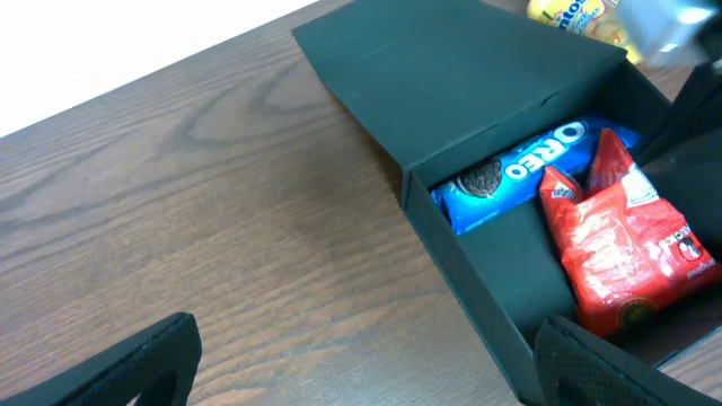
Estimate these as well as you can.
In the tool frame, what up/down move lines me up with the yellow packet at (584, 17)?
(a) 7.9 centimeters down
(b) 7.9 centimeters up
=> (b) 7.9 centimeters up
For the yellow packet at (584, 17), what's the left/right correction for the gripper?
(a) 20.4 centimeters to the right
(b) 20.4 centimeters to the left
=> (a) 20.4 centimeters to the right
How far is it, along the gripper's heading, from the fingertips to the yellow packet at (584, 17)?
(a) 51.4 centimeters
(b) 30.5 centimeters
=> (b) 30.5 centimeters
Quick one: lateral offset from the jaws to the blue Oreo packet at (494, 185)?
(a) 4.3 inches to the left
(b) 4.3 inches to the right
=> (b) 4.3 inches to the right
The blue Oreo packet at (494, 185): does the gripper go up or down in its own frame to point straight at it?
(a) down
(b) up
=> (a) down
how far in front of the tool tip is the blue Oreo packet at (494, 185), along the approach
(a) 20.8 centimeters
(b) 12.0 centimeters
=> (a) 20.8 centimeters
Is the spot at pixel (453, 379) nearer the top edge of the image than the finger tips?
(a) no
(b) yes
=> (a) no
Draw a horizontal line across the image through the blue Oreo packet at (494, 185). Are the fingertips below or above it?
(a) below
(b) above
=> (a) below
